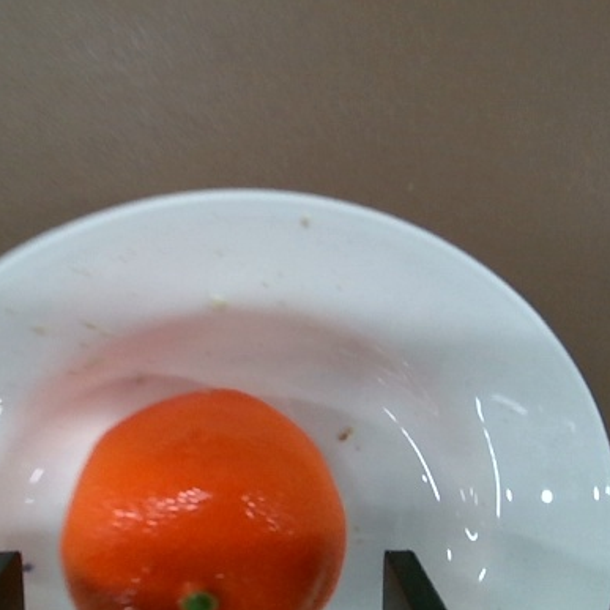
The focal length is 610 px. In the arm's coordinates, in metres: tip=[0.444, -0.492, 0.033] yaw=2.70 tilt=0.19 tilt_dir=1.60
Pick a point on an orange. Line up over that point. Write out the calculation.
Orange: at (205, 535)
Spot straight below the gripper: (204, 563)
Error right in the picture ≈ 0.000 m
Error up in the picture ≈ 0.022 m
Picture right, in the arm's axes = (cos(yaw), sin(yaw)) = (cos(2.70), sin(2.70)) = (-0.904, 0.427)
Picture up, in the arm's axes = (-sin(yaw), cos(yaw)) = (-0.427, -0.904)
Move = error right × picture right + error up × picture up = 0.000 × (-0.904, 0.427) + 0.022 × (-0.427, -0.904) = (-0.009, -0.020) m
Target = tip + move = (0.444, -0.492) + (-0.009, -0.020) = (0.435, -0.512) m
Distance to move = √((-0.009)² + (-0.020)²) = 0.022 m
Lined up before the move (within 0.02 m)? 0.022 ≥ 0.02, so no
